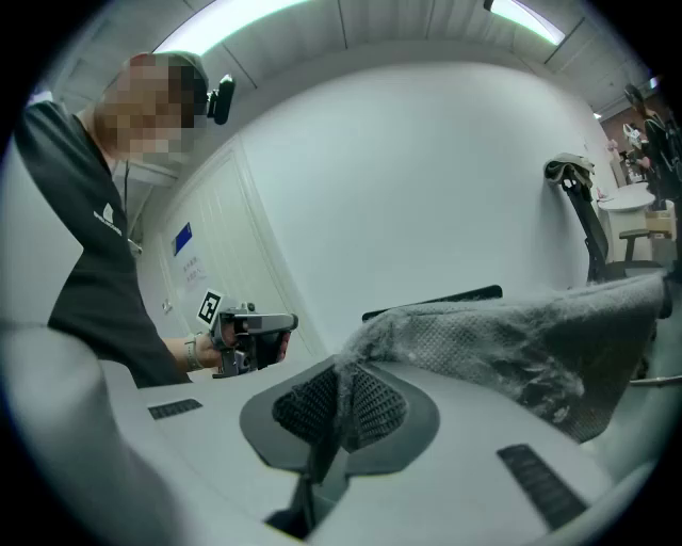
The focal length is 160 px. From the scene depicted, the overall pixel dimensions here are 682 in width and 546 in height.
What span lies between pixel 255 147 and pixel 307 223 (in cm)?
62.7

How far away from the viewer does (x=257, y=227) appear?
79.2 centimetres

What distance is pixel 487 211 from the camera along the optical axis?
63.8cm

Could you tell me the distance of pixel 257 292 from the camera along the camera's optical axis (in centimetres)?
82.6

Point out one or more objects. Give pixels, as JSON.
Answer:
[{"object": "bag", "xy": [513, 335]}]

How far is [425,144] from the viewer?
637 millimetres

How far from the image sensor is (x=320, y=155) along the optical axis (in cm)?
70.2

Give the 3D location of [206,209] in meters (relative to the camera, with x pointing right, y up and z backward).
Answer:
(-0.917, 0.444, -0.831)

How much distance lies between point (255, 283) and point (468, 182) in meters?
1.26

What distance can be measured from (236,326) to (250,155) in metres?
1.04

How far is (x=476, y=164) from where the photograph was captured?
612 millimetres

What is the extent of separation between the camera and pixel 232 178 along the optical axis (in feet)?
2.57

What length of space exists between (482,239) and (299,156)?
1036 mm

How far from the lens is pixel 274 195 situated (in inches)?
29.78

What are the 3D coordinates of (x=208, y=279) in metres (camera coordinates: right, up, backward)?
(-0.894, -0.025, -0.875)
